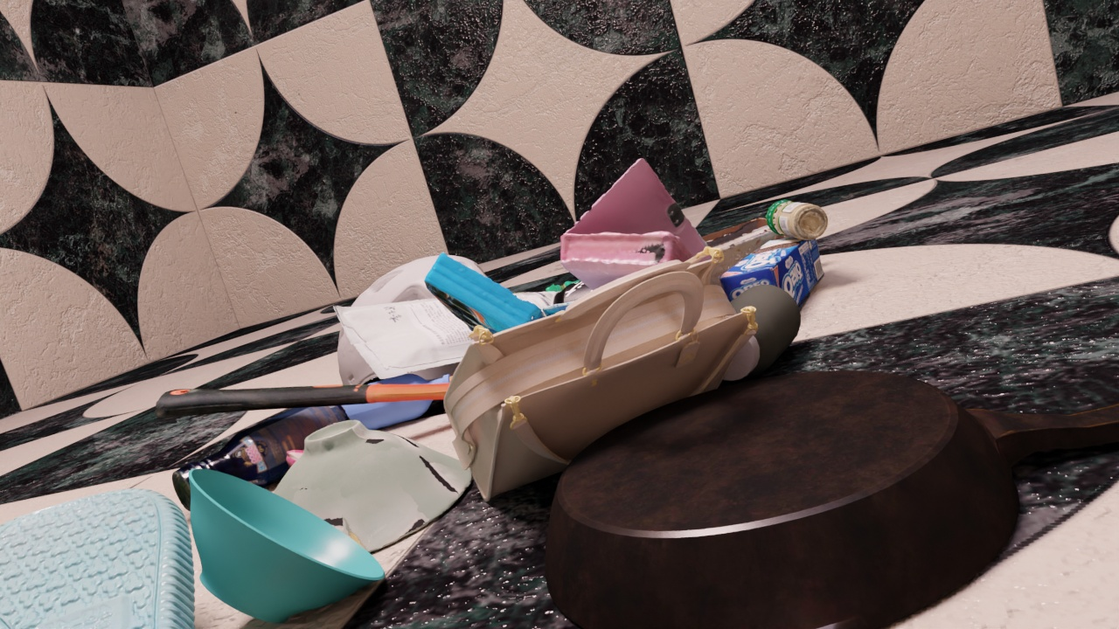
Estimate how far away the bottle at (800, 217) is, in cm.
89.5
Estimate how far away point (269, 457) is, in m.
0.71
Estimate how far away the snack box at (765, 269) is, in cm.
86.5
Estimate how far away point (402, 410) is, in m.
0.81
